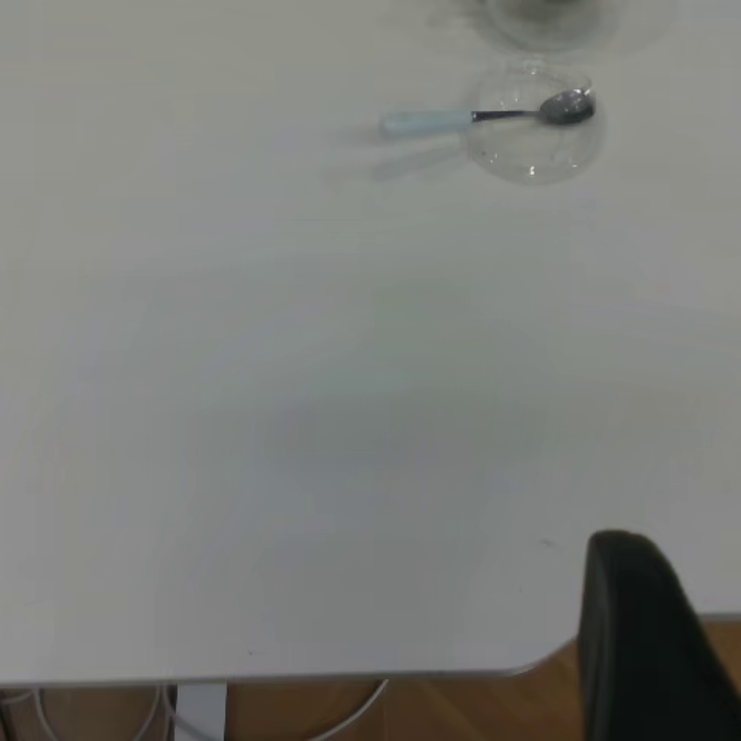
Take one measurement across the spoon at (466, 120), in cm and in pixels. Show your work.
Physical size: about 13.3 cm
Edge pixels: (382, 132), (595, 104)
Size in the image = sqrt((595 - 382)^2 + (132 - 104)^2) = 215 px
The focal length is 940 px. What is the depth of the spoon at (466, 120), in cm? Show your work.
Distance from the camera = focal length * physical size / size in the image = 940 * 13.3 / 215 = 58.1 cm
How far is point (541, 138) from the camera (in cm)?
57.9
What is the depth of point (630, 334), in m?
0.522
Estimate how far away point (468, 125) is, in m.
0.583
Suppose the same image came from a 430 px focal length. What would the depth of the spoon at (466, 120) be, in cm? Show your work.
Distance from the camera = focal length * physical size / size in the image = 430 * 13.3 / 215 = 26.6 cm
